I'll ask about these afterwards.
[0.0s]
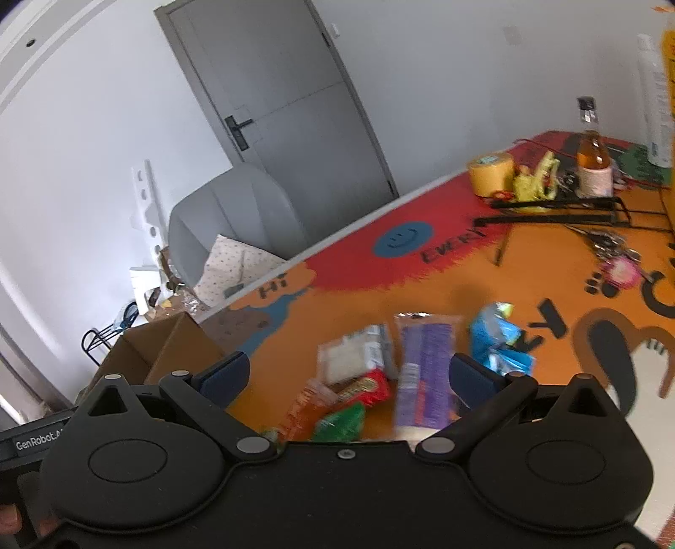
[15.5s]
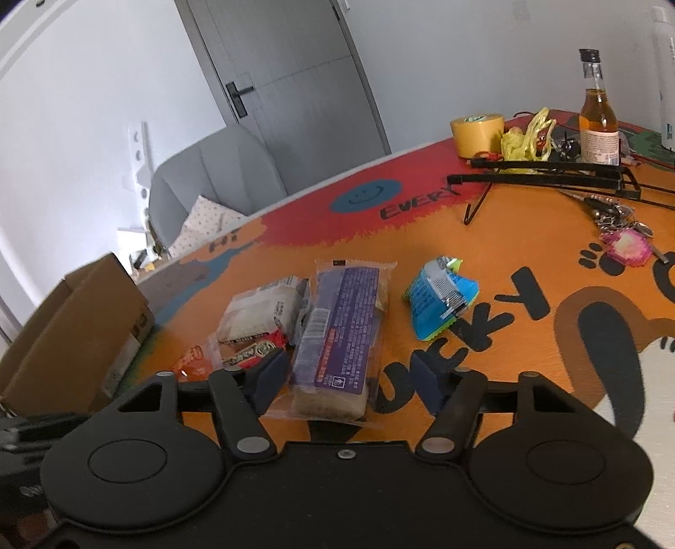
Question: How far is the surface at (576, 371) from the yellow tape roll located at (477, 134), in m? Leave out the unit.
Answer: 0.334

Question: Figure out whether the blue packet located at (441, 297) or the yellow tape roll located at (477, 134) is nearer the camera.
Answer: blue packet

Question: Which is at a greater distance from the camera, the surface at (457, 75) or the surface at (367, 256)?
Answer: surface at (457, 75)

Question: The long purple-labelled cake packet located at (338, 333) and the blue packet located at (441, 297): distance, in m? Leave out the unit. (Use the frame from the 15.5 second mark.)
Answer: 0.061

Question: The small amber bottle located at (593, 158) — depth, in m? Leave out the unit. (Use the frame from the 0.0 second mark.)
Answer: 0.296

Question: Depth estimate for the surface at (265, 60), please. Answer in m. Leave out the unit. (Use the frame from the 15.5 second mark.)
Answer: 1.438

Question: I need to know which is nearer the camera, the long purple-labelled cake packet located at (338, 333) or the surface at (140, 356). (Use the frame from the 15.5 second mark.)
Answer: long purple-labelled cake packet located at (338, 333)

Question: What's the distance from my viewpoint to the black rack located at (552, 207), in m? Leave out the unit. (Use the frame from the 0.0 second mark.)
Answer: 0.352

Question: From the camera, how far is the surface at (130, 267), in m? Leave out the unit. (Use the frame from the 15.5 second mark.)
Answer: 1.516

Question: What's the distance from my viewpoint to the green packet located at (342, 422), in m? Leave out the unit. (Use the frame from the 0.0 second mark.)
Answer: 0.209

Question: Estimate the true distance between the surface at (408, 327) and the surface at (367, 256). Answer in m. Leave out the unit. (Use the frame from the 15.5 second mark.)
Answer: 0.097

